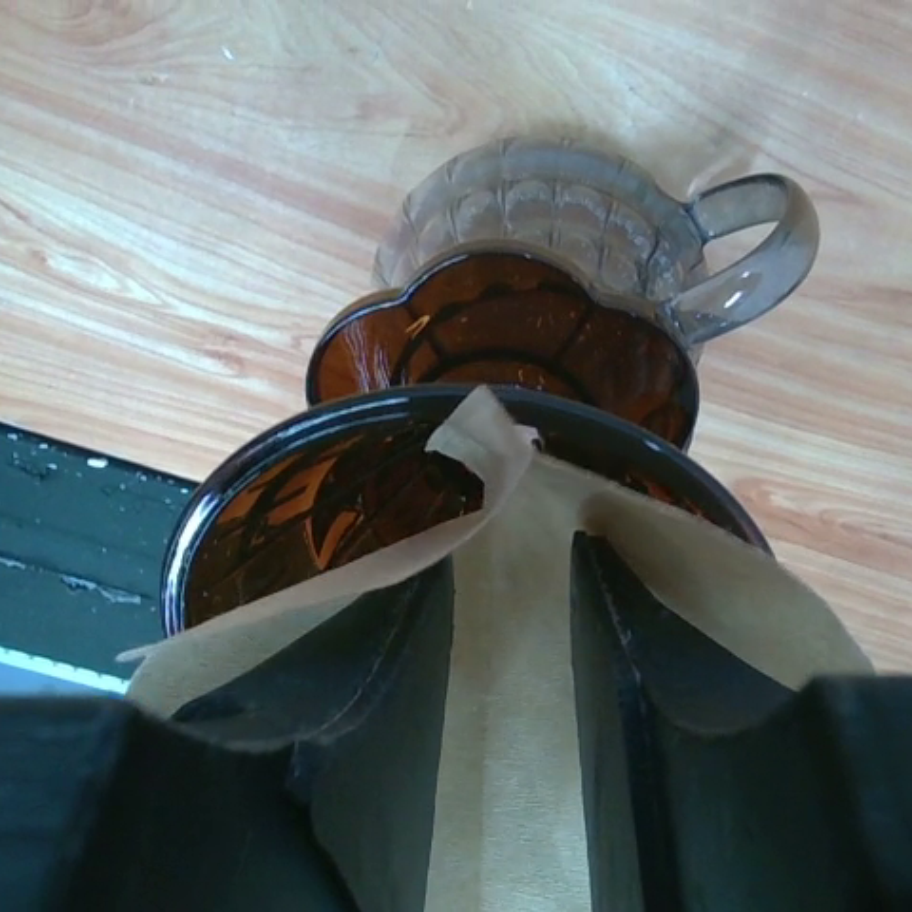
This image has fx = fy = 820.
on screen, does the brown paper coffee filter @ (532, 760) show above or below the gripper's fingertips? Below.
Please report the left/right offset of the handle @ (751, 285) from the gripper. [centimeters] 6.2 centimeters right.
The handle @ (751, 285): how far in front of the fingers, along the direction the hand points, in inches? 2.8 inches.
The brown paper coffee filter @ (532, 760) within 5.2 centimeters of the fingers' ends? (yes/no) Yes.
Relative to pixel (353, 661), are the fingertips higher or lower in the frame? Higher.
